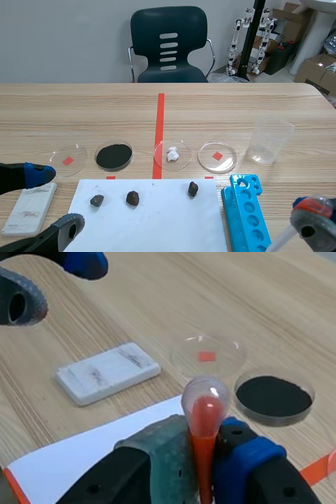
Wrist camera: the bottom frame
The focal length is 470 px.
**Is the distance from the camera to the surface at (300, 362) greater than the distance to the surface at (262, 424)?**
yes

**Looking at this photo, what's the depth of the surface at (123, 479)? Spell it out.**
nine centimetres

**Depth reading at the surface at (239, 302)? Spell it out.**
seventy centimetres

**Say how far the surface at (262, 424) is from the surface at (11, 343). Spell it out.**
thirty-four centimetres

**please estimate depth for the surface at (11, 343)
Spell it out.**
sixty-four centimetres

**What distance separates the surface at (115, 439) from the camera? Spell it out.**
forty-eight centimetres

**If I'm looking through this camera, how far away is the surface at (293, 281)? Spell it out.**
seventy-five centimetres

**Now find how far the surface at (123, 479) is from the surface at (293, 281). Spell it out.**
seventy-one centimetres

